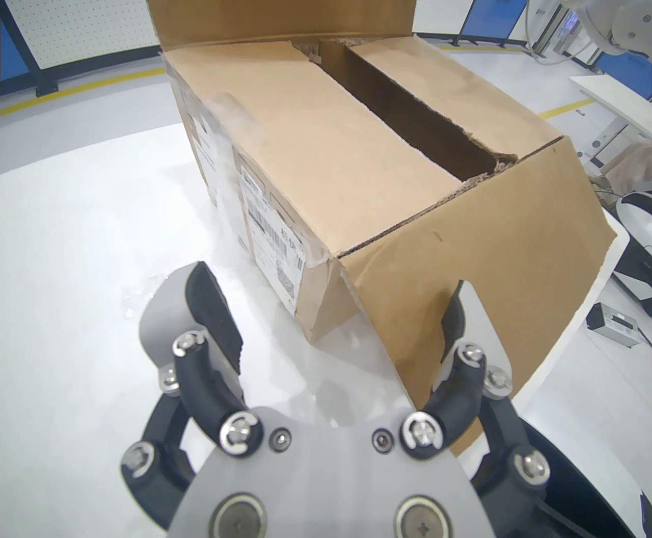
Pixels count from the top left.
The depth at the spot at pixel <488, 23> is 2.960 m.
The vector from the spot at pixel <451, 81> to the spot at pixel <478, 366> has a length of 0.300 m.
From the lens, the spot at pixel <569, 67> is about 3.762 m away.
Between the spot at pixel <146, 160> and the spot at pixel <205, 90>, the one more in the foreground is the spot at pixel <205, 90>.
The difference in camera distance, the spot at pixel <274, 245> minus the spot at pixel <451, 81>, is -0.076 m.
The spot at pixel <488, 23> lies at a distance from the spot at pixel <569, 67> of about 2.288 m.
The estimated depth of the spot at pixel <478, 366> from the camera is 0.079 m.
